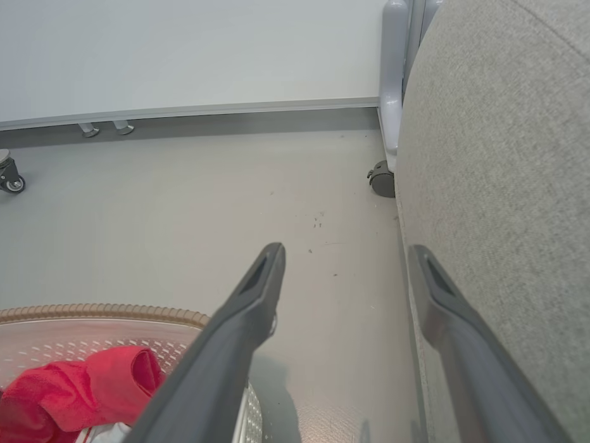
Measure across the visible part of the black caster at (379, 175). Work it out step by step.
Physical size: about 5.7 cm
Edge pixels: (379, 162), (381, 196)
Size in the image = sqrt((381 - 379)^2 + (196 - 162)^2) = 34 px
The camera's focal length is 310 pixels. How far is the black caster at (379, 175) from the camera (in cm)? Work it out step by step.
Distance from the camera = focal length * physical size / size in the image = 310 * 5.7 / 34 = 52.0 cm
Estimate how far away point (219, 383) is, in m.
0.063
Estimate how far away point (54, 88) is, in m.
0.578
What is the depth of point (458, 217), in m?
0.167
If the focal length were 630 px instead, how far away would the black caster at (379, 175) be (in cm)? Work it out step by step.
Distance from the camera = focal length * physical size / size in the image = 630 * 5.7 / 34 = 105.6 cm
